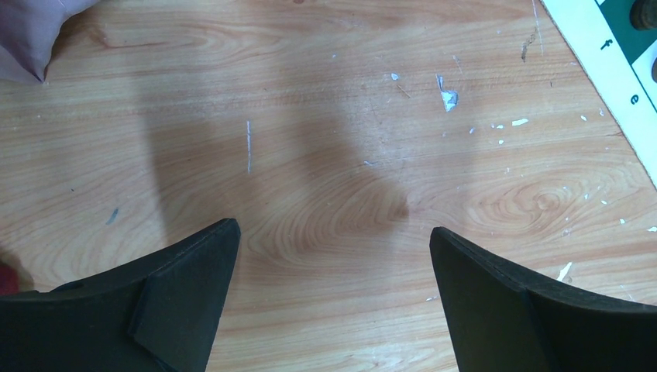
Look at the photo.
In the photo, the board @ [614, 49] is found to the right of the gripper.
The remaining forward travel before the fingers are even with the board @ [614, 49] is 3.2 in.
